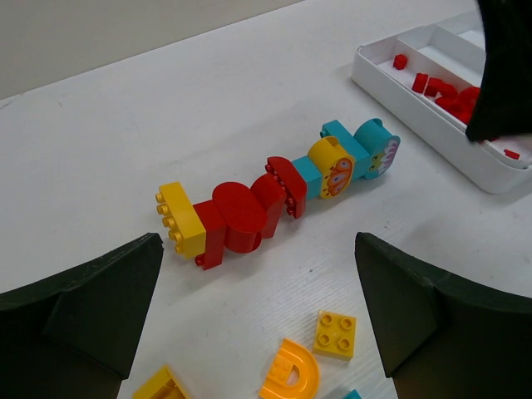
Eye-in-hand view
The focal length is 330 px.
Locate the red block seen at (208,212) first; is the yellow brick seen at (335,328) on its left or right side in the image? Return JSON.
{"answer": "right"}
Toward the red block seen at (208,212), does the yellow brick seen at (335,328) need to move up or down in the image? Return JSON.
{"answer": "up"}
